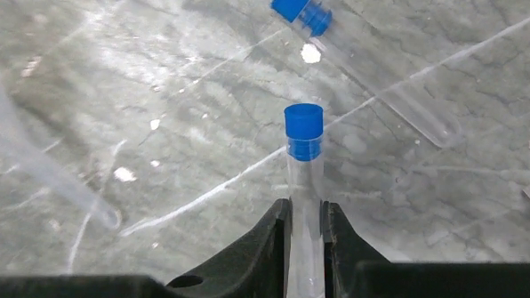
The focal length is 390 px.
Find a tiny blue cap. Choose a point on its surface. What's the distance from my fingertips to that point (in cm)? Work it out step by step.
Where the fingertips would meet: at (308, 210), depth: about 14.9 cm
Tiny blue cap: at (304, 115), depth: about 12.5 cm
Forward = object depth - fingertip depth = 12.5 - 14.9 = -2.4 cm
Right of the fingertips: about 0.0 cm
Down from the fingertips: about -3.4 cm
Straight-line distance = sqrt(forward^2 + right^2 + down^2) = sqrt((-2.4)^2 + 0.0^2 + (-3.4)^2) = 4.2 cm
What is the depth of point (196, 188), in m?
0.167
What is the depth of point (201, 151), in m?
0.159
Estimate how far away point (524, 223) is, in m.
0.174
